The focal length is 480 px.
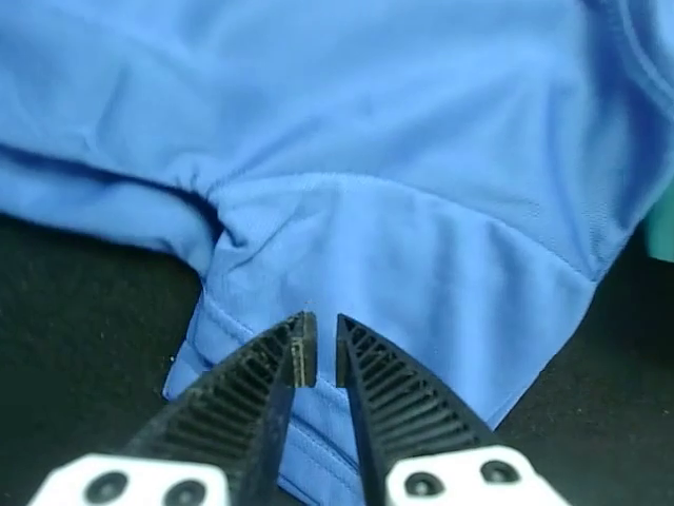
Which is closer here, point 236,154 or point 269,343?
point 269,343

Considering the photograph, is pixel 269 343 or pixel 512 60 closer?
pixel 269 343

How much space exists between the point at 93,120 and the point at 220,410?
4.33 inches

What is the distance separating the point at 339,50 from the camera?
0.16 metres

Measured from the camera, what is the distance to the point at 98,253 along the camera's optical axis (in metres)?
0.17

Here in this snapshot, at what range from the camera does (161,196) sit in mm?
158

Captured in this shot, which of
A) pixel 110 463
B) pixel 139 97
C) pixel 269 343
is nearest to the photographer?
pixel 110 463

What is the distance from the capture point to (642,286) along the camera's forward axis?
0.610 ft

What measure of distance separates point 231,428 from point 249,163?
3.69 inches

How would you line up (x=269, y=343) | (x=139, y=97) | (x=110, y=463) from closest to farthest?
(x=110, y=463) → (x=269, y=343) → (x=139, y=97)

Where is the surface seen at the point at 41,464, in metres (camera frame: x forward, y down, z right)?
(0.175, 0.080, -0.106)

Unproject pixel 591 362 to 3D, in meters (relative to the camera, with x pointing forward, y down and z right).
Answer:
(0.187, 0.045, 0.101)

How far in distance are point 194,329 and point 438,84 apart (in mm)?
120

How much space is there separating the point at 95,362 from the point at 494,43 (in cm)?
18.1

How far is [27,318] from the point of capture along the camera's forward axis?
171 mm

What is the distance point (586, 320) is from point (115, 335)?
17.7 centimetres

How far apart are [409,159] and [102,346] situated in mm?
128

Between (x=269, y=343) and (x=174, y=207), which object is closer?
(x=269, y=343)

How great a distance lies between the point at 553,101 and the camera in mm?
168

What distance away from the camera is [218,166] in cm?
15.8

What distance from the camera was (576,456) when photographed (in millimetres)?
189

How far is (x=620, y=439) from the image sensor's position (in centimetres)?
19.0

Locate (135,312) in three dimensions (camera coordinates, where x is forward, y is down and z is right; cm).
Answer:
(17.3, 2.4, -7.1)
